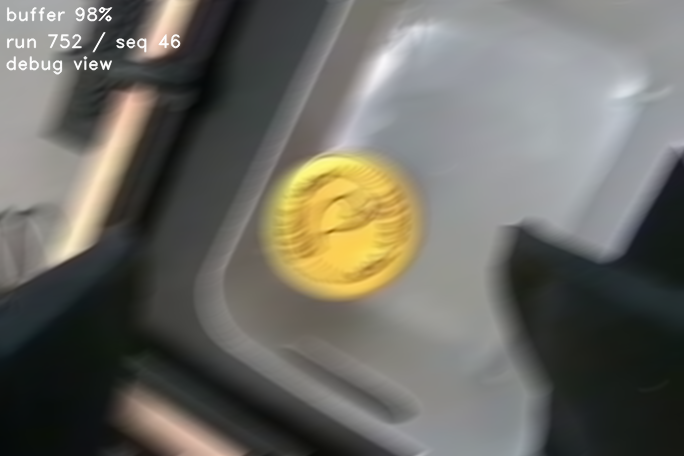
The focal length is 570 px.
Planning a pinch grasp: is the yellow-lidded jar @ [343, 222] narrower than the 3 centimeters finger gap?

no

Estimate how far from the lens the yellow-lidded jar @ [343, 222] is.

18.2 centimeters

